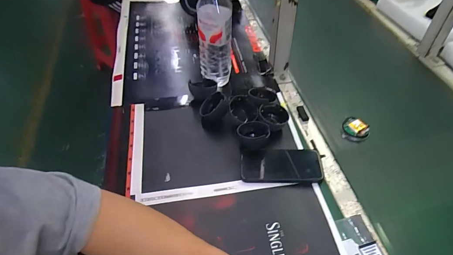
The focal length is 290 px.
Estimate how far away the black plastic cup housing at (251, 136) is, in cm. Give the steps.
Opposite edges: (236, 133), (270, 133)
Actual size across the line of sight ~ 6.5 cm
Apparent size = 270 - 236 = 34 px
Distance from the camera = focal length * actual size / apparent size = 290 * 6.5 / 34 = 55.4 cm
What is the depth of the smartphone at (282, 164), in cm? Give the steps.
Opposite edges: (240, 166), (321, 166)
Actual size across the line of sight ~ 14.9 cm
Apparent size = 321 - 240 = 81 px
Distance from the camera = focal length * actual size / apparent size = 290 * 14.9 / 81 = 53.3 cm
